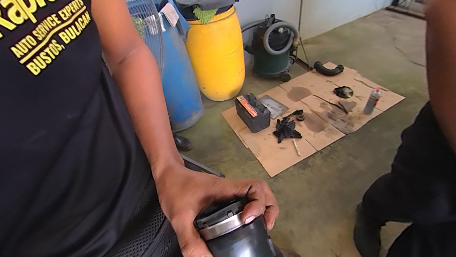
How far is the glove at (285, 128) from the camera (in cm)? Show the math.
Endpoints: (277, 119), (301, 137)
True size ≈ 24.4 cm
Apparent size = √((301 - 277)² + (137 - 119)²) = 30 px
Focal length ≈ 200 px
Depth = focal length × true size / apparent size = 200 × 24.4 / 30 = 162.7 cm
